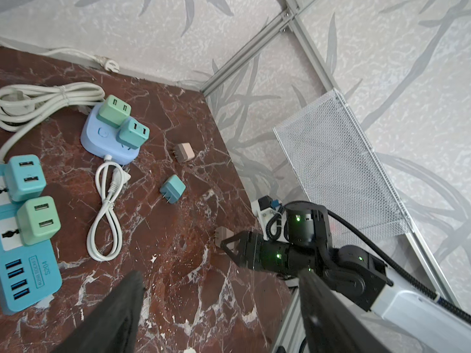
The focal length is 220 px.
Horizontally speaking, is the teal plug at [174, 188] right of the tool tip? (yes/no) Answer: No
Operator question: is the blue power strip at [24, 266] on the right of the gripper? (yes/no) Answer: No
Need depth of the blue power strip at [24, 266] from the camera. A rough figure will do. Answer: About 0.24 m
